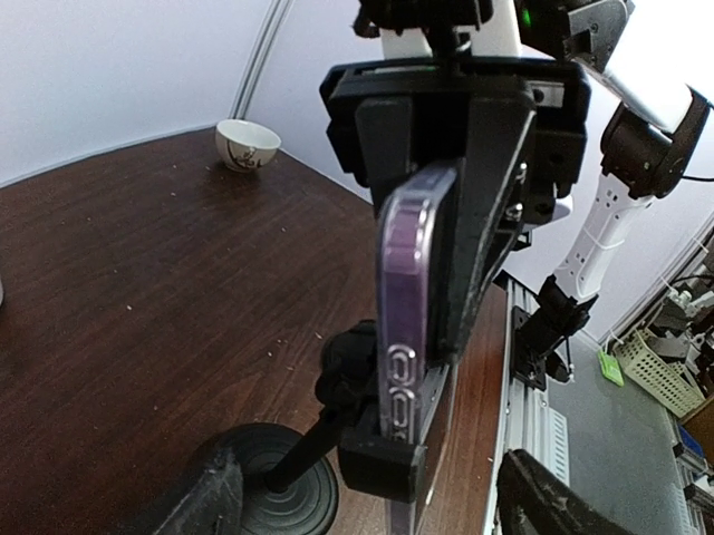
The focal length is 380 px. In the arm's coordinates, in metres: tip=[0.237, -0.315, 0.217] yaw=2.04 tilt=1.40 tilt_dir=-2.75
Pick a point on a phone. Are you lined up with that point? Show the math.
Phone: at (417, 389)
Where the gripper would land if lowered straight down: (370, 473)
Gap right in the picture ≈ -0.001 m
Gap up in the picture ≈ 0.009 m
Picture right, in the arm's axes = (cos(yaw), sin(yaw)) = (cos(2.04), sin(2.04)) = (-0.452, 0.892)
Picture up, in the arm's axes = (-sin(yaw), cos(yaw)) = (-0.892, -0.452)
Move = gap right × picture right + gap up × picture up = -0.001 × (-0.452, 0.892) + 0.009 × (-0.892, -0.452) = (-0.008, -0.005) m
Target = tip + move = (0.237, -0.315) + (-0.008, -0.005) = (0.229, -0.320) m
Distance to move = √((-0.008)² + (-0.005)²) = 0.009 m
Lined up (within 0.02 m)? 0.009 < 0.02, so yes
